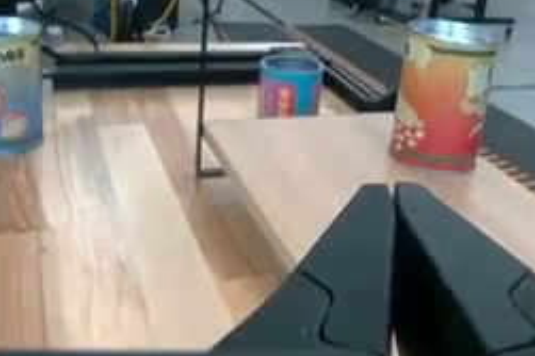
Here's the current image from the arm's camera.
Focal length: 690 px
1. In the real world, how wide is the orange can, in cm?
About 6 centimeters.
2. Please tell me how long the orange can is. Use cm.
About 11 centimeters.
